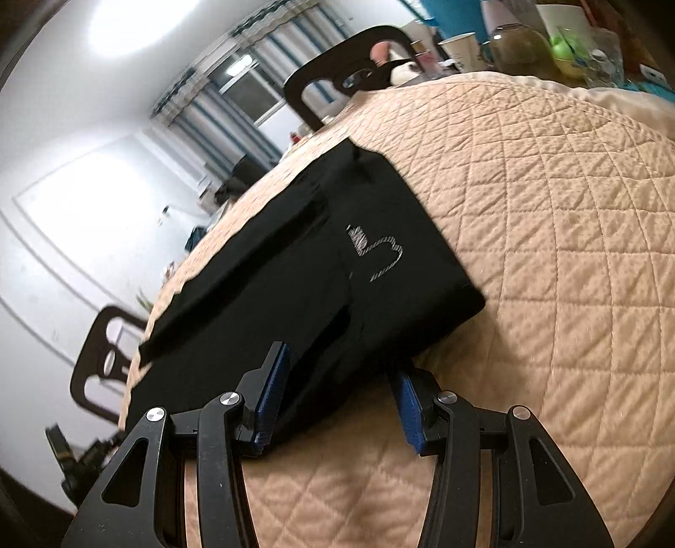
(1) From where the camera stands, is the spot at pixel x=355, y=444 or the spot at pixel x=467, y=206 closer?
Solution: The closer one is the spot at pixel x=355, y=444.
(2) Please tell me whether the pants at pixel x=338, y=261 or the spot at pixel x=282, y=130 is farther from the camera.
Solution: It would be the spot at pixel x=282, y=130.
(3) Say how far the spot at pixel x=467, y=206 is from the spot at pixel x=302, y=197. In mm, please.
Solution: About 180 millimeters, straight-line.
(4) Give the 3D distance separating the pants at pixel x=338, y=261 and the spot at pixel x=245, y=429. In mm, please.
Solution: I get 130 millimeters.
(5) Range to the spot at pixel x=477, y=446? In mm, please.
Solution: Somewhere near 53 millimeters.
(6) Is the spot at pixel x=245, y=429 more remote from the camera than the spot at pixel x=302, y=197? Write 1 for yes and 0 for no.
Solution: 0
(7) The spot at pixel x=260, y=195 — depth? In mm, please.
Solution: 515 millimeters, roughly.
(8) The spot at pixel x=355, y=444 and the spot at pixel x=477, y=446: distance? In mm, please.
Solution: My estimate is 71 millimeters.
